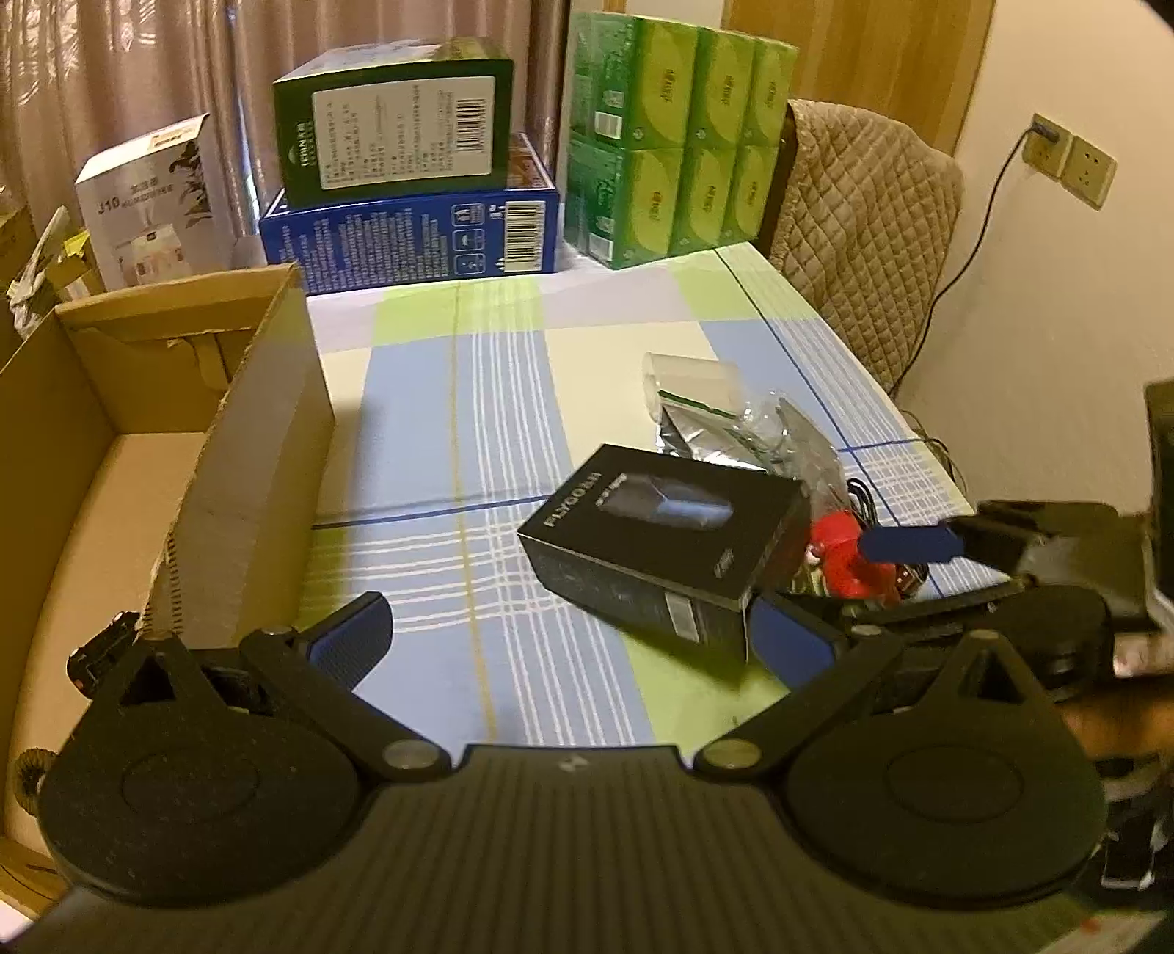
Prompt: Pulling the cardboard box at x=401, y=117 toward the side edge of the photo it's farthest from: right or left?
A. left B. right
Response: B.

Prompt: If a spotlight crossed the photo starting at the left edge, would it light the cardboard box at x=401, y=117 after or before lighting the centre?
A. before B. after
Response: A.

